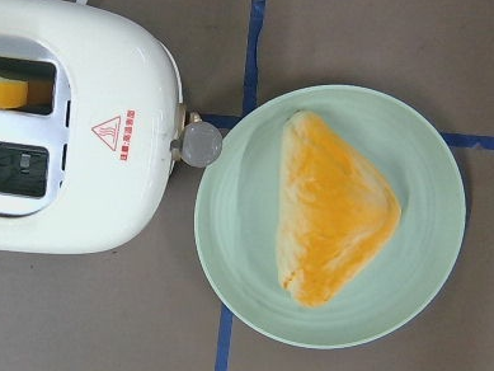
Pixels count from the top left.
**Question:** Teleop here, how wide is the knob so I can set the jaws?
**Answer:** 0.022 metres

